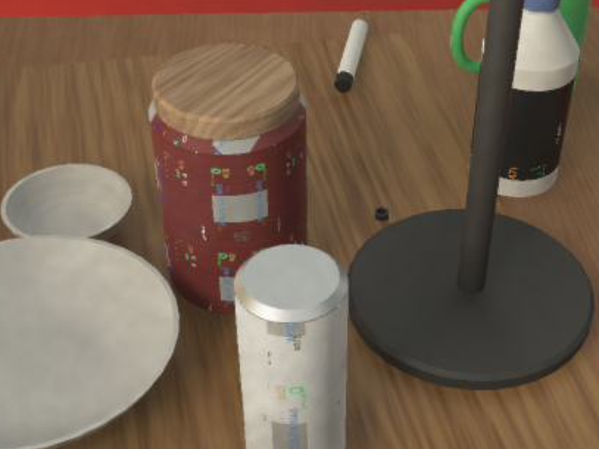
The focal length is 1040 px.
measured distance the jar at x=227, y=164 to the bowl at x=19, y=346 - 17.4 cm
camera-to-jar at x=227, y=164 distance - 57.4 cm
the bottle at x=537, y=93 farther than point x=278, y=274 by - 20.1 cm
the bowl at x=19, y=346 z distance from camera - 63.2 cm
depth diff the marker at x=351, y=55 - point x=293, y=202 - 25.4 cm
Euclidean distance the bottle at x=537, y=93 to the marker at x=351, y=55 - 22.4 cm
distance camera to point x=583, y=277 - 65.5 cm
